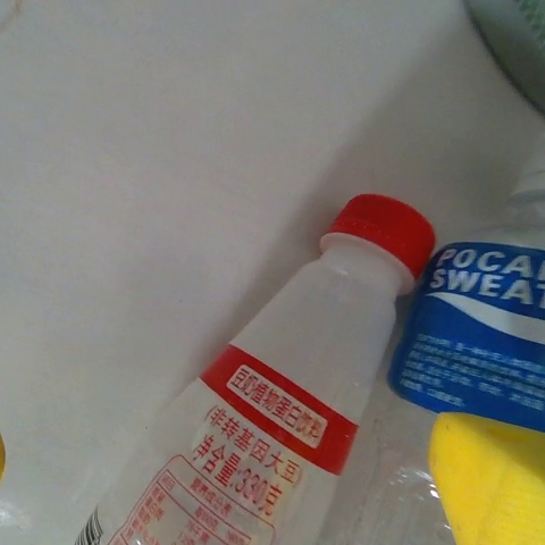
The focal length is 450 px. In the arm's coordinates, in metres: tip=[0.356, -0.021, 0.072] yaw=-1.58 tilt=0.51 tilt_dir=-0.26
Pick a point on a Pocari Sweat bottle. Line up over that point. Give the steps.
Pocari Sweat bottle: pixel (496, 329)
Where the gripper would land: (205, 417)
Offset right in the image ≈ 0.069 m
Offset up in the image ≈ 0.021 m
Image right, in the arm's axes = (cos(yaw), sin(yaw)) = (cos(-1.58), sin(-1.58)) = (-0.009, -1.000)
Image up, in the arm's axes = (-sin(yaw), cos(yaw)) = (1.000, -0.009)
Move = offset right · image right + offset up · image up = 0.069 · (-0.009, -1.000) + 0.021 · (1.000, -0.009) = (0.020, -0.069) m
New position = tip + move = (0.356, -0.021) + (0.020, -0.069) = (0.376, -0.090) m
Length of the move = √(0.020² + (-0.069)²) = 0.072 m
Lined up already (within 0.02 m)? 0.072 ≥ 0.02, so no
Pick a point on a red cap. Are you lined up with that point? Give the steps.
Red cap: pixel (385, 232)
Where the gripper would land: (205, 417)
Offset right in the image ≈ 0.054 m
Offset up in the image ≈ 0.046 m
Image right, in the arm's axes = (cos(yaw), sin(yaw)) = (cos(-1.58), sin(-1.58)) = (-0.009, -1.000)
Image up, in the arm's axes = (-sin(yaw), cos(yaw)) = (1.000, -0.009)
Move = offset right · image right + offset up · image up = 0.054 · (-0.009, -1.000) + 0.046 · (1.000, -0.009) = (0.046, -0.054) m
New position = tip + move = (0.356, -0.021) + (0.046, -0.054) = (0.402, -0.075) m
Length of the move = √(0.046² + (-0.054)²) = 0.071 m
Lined up (within 0.02 m)? 0.071 ≥ 0.02, so no
